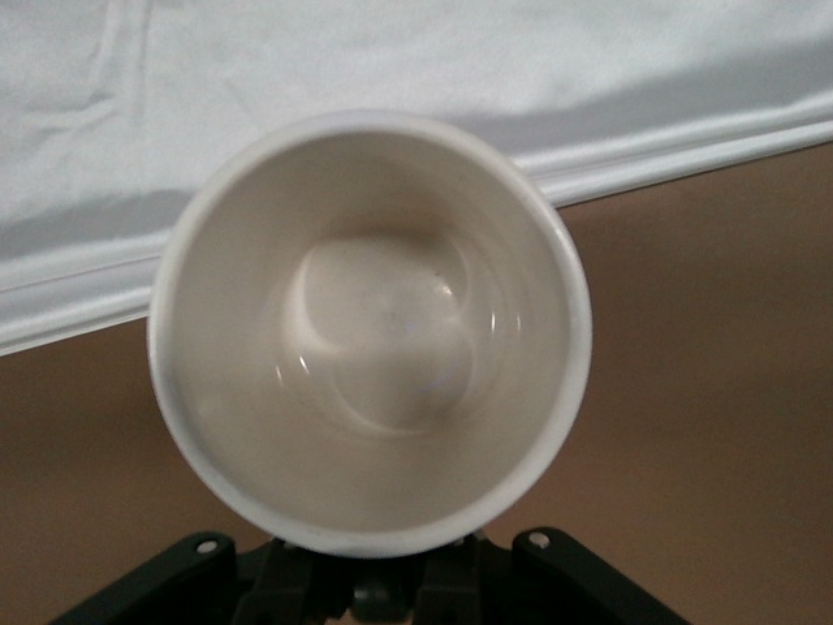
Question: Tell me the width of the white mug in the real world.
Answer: Roughly 4 inches.

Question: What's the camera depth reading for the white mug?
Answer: Roughly 7 inches.

